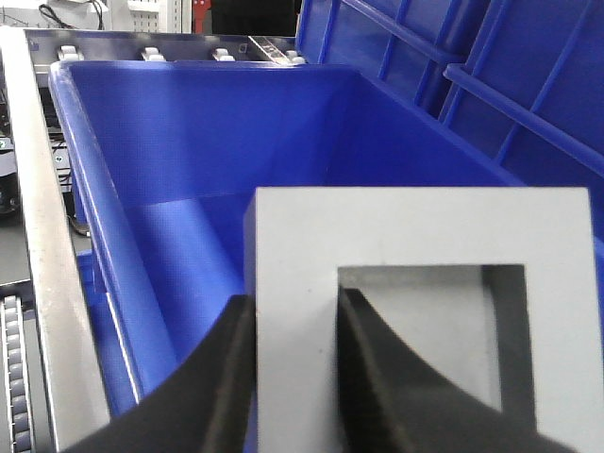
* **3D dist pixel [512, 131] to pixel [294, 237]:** 0.525 m.
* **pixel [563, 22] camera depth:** 0.493 m.
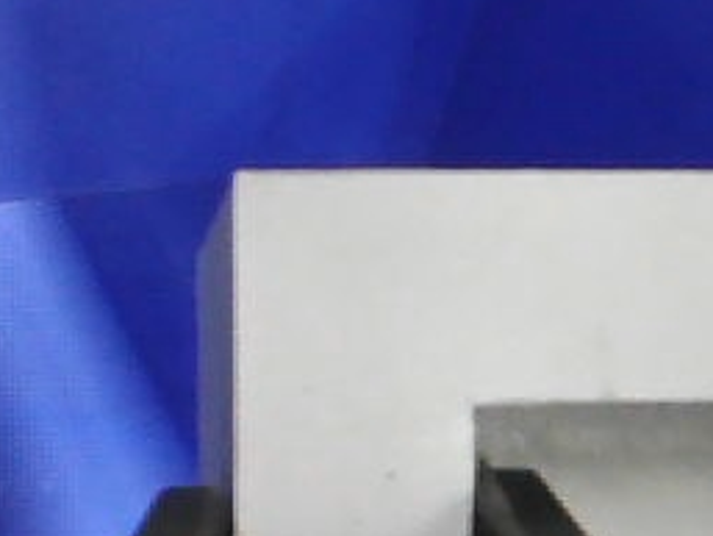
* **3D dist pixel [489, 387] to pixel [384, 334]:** 0.010 m.
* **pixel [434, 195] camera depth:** 0.111 m.
